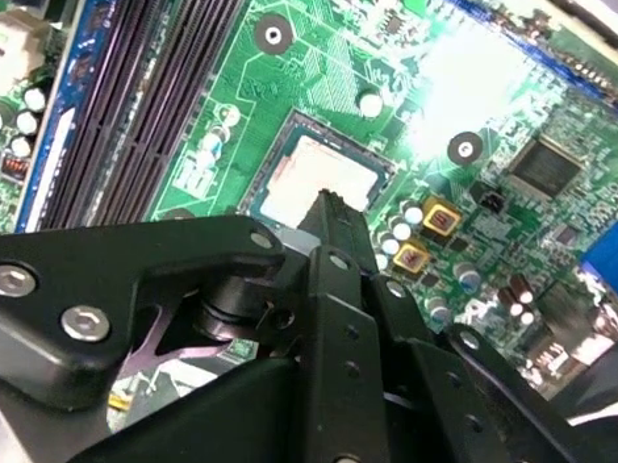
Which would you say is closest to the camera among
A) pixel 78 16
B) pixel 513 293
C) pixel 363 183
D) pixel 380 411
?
pixel 380 411

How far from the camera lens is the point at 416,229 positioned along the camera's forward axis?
197 mm

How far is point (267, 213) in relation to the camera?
0.19 m

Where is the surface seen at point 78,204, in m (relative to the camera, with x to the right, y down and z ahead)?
(-0.083, -0.010, 0.184)

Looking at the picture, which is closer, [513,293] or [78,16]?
[78,16]

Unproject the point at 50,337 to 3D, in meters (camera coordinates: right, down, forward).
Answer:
(-0.034, 0.014, 0.066)

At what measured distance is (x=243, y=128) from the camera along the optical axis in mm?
179

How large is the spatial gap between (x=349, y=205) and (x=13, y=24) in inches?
4.34

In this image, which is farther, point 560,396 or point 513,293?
point 513,293

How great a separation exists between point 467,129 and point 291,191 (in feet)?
0.21

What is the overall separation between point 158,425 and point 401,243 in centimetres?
14.1

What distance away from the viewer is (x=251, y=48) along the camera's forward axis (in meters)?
0.17

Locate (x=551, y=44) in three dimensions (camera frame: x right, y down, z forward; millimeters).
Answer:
(57, -44, 126)

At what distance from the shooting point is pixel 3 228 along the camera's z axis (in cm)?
19.5

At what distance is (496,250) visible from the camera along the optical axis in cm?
20.3

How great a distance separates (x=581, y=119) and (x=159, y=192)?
0.487ft

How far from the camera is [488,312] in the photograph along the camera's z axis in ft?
0.71

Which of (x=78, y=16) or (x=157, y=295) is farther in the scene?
(x=78, y=16)

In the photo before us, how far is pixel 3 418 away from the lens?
0.07 m

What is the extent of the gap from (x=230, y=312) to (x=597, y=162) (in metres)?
0.15

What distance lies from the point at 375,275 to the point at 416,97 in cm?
7.2

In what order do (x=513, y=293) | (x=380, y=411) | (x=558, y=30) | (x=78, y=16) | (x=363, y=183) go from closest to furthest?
1. (x=380, y=411)
2. (x=558, y=30)
3. (x=78, y=16)
4. (x=363, y=183)
5. (x=513, y=293)

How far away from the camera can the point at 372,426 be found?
0.242 ft
